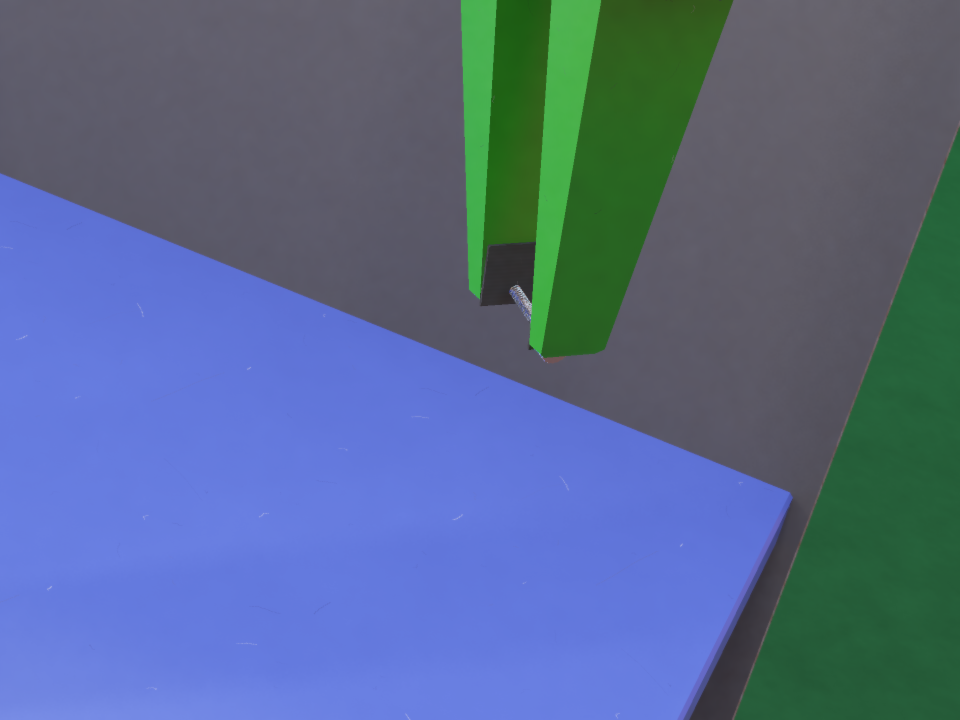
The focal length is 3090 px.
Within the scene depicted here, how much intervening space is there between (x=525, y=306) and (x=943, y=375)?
9.362 feet

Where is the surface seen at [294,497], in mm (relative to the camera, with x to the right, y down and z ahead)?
(-78, 58, 1306)

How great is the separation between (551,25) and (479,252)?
0.235 ft

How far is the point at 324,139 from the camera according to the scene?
1417 mm

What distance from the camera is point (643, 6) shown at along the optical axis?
656mm

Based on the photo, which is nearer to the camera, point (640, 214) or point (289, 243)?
point (640, 214)

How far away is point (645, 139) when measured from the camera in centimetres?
67.8

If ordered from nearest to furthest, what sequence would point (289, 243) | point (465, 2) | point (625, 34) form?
1. point (625, 34)
2. point (465, 2)
3. point (289, 243)

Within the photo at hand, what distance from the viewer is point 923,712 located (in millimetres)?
2929

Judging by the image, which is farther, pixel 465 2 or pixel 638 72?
pixel 465 2

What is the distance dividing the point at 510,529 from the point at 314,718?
180mm

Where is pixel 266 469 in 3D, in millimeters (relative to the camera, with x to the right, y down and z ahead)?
(-91, 47, 1318)

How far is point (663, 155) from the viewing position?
2.241 feet

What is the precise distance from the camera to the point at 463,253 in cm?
141.9

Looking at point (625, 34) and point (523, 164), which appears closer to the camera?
point (625, 34)

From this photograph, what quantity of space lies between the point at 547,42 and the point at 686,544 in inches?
26.44

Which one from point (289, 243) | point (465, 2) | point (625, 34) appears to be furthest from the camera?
point (289, 243)

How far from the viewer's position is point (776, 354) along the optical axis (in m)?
1.390

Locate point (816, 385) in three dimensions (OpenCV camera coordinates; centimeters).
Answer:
(15.2, 1.1, 139.0)

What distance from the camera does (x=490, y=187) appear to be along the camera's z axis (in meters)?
0.716

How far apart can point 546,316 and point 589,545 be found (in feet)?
2.113

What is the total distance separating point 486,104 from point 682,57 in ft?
0.191

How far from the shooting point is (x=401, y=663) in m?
1.224
